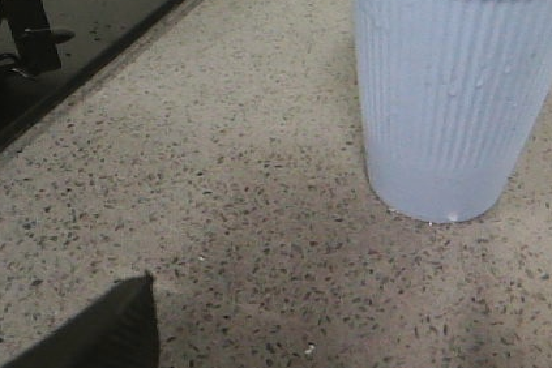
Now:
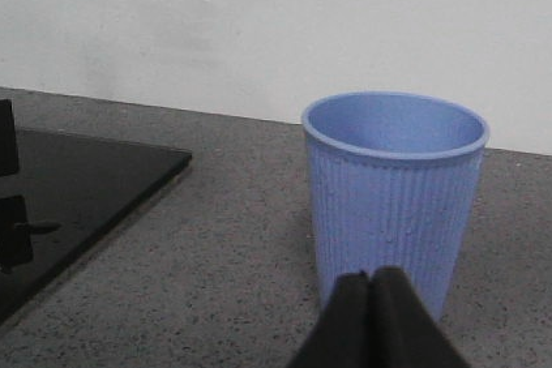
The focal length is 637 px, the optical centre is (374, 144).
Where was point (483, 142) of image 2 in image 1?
out of view
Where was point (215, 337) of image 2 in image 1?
[242, 182]
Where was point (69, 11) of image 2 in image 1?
out of view
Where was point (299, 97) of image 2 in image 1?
out of view
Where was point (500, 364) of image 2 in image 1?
out of view
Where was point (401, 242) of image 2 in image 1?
[468, 97]
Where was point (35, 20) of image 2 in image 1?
out of view
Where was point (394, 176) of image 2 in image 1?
[466, 9]
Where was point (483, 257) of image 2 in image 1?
out of view
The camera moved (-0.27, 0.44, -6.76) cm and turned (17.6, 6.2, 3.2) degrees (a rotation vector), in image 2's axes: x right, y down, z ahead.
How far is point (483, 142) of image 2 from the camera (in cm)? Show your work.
Match in image 1: out of view, so can't triangulate
Estimated depth: about 25.9 cm
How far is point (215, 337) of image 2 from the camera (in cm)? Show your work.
Match in image 1: (242, 182)
Lens distortion: small
With the camera's turn undone = (242, 182) rotated by (-17.6, -6.2, -3.2) degrees = (164, 404)
Disparity in y = 404 - 337 = 67 px
Pixels from centre = 404 - 144 = 260 px
Depth = (focal length * move down - pixels from centre * move ahead) / disparity = (637 * 0.44 - 260 * (-6.76)) / 67 = (280.28 - (-1757.6)) / 67 = 2037.88 / 67 = 30.4 cm
